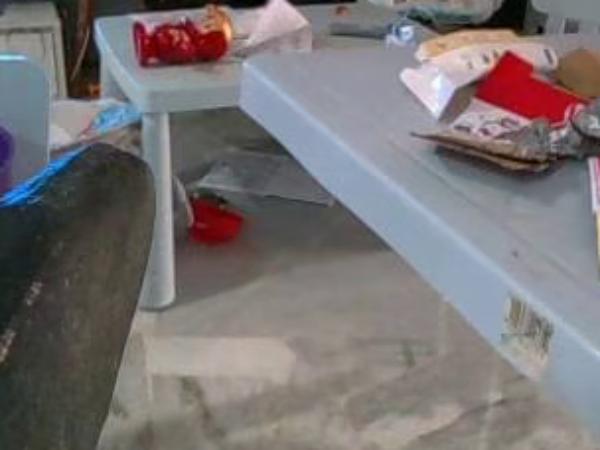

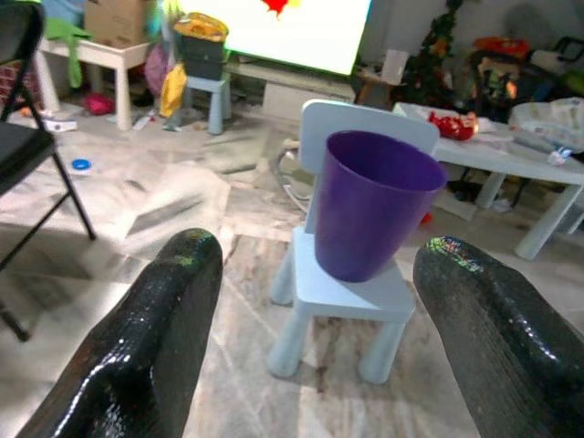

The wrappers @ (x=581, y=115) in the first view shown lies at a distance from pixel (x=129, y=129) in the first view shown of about 1.06 meters.
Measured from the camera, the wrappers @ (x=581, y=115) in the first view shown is 0.50 meters away.
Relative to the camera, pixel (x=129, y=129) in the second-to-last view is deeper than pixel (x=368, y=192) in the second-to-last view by 0.93 meters.
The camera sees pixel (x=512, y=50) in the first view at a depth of 0.60 meters.
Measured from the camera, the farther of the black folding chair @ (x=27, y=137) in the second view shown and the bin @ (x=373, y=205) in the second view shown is the black folding chair.
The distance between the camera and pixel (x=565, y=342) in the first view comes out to 0.37 meters.
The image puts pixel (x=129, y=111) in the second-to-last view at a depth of 1.46 meters.
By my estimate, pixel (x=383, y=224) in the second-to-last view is 0.50 meters from the camera.
